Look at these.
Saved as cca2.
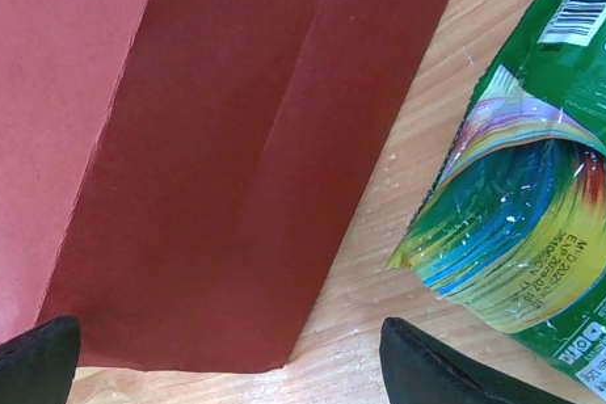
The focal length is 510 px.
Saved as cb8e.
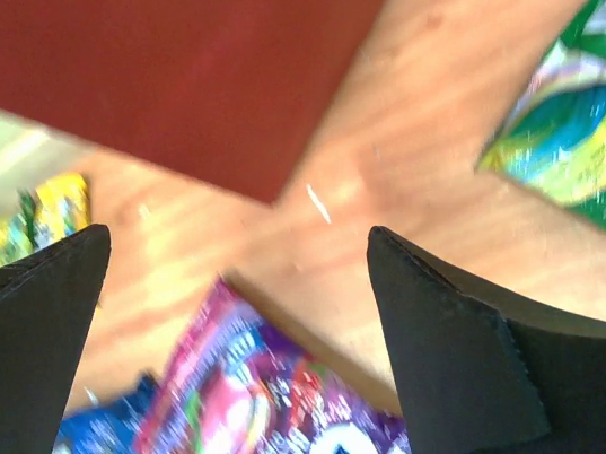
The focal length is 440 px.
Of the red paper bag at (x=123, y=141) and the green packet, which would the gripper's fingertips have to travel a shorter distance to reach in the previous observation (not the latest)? the red paper bag
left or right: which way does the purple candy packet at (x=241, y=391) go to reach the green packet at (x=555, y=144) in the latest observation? right
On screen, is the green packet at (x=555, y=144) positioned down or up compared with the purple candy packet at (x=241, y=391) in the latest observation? up
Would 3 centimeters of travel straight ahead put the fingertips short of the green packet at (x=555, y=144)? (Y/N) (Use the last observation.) Y
